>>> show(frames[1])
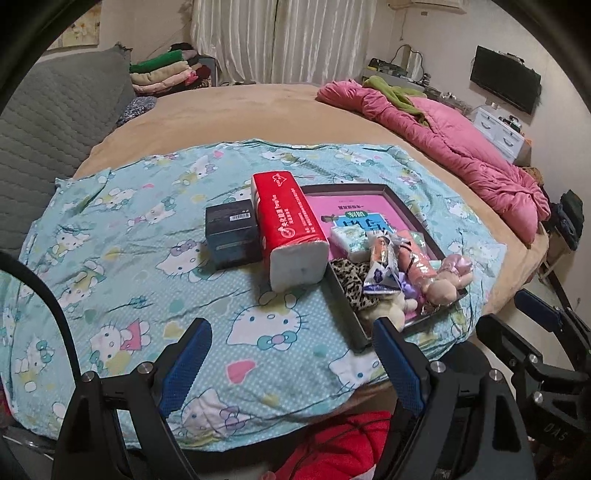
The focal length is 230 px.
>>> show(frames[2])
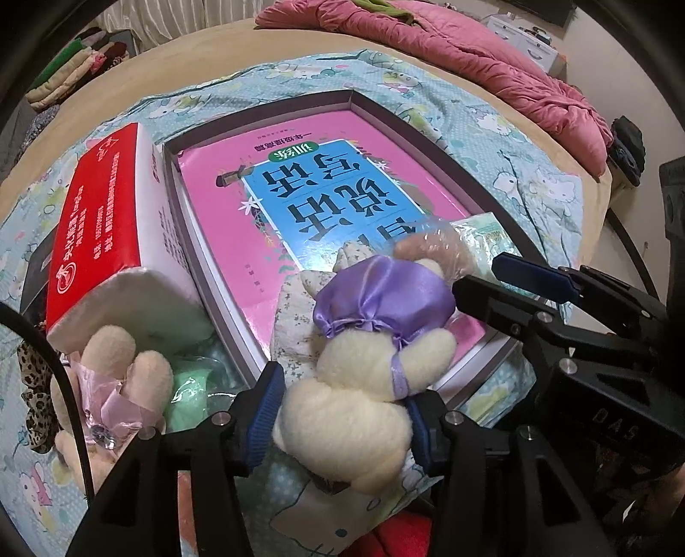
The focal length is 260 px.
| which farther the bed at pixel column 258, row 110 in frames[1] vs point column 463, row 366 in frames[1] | The bed at pixel column 258, row 110 in frames[1]. |
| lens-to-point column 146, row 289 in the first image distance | 288 mm. |
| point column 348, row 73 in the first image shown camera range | 2290 mm. |
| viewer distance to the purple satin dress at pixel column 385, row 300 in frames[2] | 98 mm. |
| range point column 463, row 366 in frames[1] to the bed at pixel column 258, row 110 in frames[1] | 1109 mm. |
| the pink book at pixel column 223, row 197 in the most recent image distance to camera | 188 mm. |
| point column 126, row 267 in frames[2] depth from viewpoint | 77 mm. |
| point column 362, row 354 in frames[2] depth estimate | 89 mm. |
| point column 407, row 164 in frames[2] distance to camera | 230 mm. |
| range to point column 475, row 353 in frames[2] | 162 mm. |
